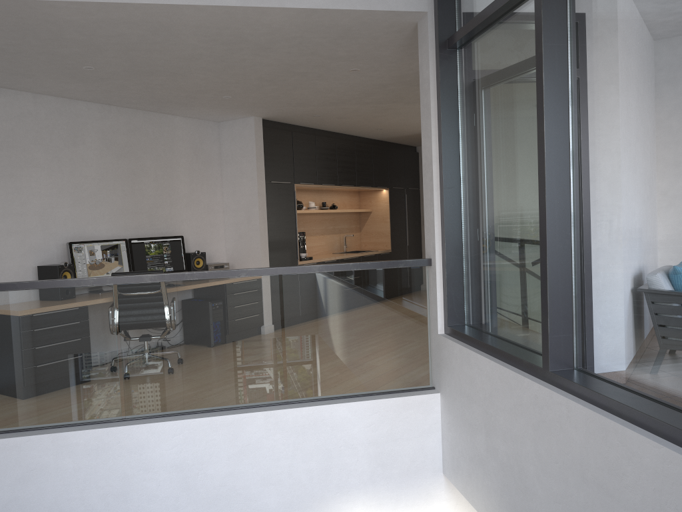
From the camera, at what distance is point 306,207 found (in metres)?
9.13

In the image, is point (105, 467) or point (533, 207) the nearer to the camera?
point (533, 207)

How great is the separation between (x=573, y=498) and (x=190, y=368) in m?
2.32

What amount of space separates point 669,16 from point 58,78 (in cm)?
473

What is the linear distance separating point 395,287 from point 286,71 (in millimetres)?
2331

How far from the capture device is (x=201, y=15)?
12.2 ft

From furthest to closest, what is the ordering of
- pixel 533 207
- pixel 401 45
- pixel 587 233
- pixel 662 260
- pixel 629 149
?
pixel 401 45 → pixel 533 207 → pixel 587 233 → pixel 629 149 → pixel 662 260

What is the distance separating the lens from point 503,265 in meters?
3.34

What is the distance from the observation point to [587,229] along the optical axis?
101 inches

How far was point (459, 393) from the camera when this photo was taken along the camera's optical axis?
3.63 metres

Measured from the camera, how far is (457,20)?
3773 mm

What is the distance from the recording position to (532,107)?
2.94m

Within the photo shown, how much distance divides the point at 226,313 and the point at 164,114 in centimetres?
392

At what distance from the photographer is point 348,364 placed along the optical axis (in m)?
3.93

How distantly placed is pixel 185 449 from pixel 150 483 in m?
0.29

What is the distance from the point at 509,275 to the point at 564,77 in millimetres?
1113

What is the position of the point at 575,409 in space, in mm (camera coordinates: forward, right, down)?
(2414, 960, 625)

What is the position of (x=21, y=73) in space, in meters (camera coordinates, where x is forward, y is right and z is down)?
(4.87, -2.64, -1.50)

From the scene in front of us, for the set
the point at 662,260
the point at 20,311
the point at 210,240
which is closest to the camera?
the point at 662,260

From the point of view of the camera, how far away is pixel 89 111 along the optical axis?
6053mm

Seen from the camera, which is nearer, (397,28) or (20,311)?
(20,311)

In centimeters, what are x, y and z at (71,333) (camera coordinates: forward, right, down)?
(357, -163, 47)

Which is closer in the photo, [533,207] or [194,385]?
[533,207]
